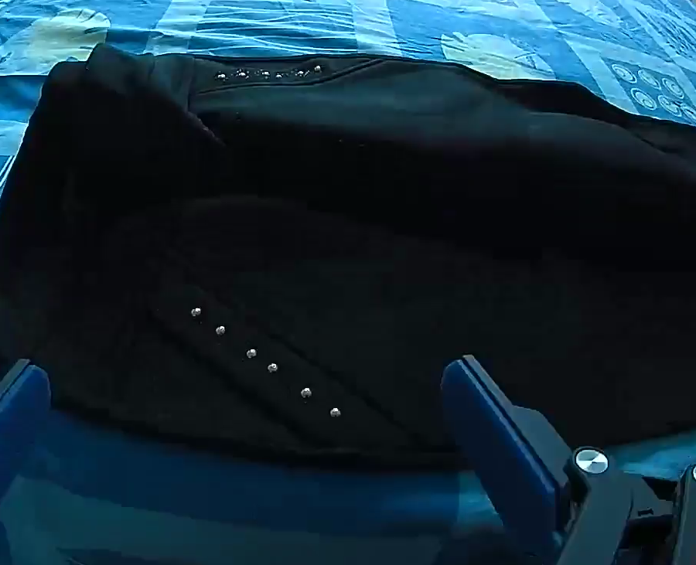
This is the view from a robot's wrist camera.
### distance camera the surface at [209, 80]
26.0 centimetres

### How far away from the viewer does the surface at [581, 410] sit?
21.9 centimetres

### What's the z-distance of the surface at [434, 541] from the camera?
19.8 centimetres

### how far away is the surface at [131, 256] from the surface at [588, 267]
26.2 centimetres

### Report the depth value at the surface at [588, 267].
26.8 centimetres

